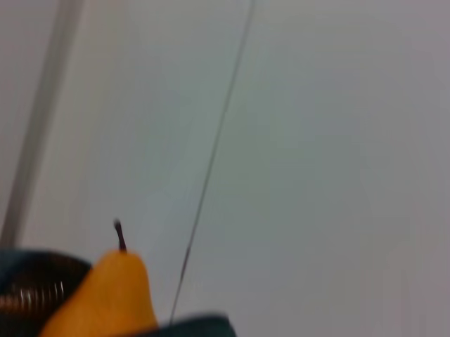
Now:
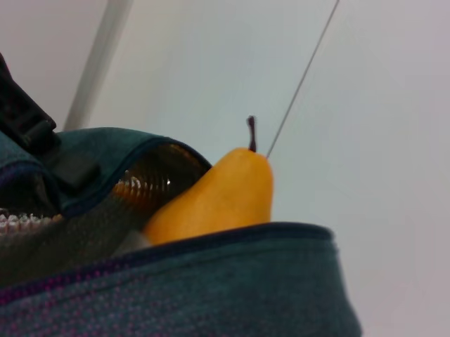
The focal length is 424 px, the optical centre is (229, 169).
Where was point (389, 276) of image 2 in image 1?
out of view
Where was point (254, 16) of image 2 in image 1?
[162, 113]
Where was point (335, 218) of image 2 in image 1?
[255, 291]
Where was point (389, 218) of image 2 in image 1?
[297, 285]
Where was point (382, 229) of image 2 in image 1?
[294, 296]
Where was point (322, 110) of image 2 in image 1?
[228, 192]
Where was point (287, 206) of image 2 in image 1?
[213, 286]
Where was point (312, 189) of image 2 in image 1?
[231, 266]
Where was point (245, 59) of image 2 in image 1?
[159, 151]
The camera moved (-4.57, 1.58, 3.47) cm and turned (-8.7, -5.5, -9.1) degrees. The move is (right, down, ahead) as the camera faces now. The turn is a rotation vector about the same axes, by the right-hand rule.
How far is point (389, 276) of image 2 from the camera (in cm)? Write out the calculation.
Same point in image 1: out of view, so can't triangulate
Depth by eye ≈ 34.8 cm
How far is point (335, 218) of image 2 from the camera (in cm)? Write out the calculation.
Same point in image 1: (255, 291)
Lens distortion: small
Without the rotation = (255, 291) rotated by (8.7, 5.5, 9.1) degrees = (280, 230)
Shift in x = 280 − 335 = -55 px
Pixels from centre = 280 − 229 = 51 px
Depth = (focal length × move right − pixels from centre × move ahead) / shift = (424 × (-4.57) − 51 × 3.47) / (-55) = (-1937.68 − 176.97) / (-55) = -2114.65 / (-55) = 38.4 cm
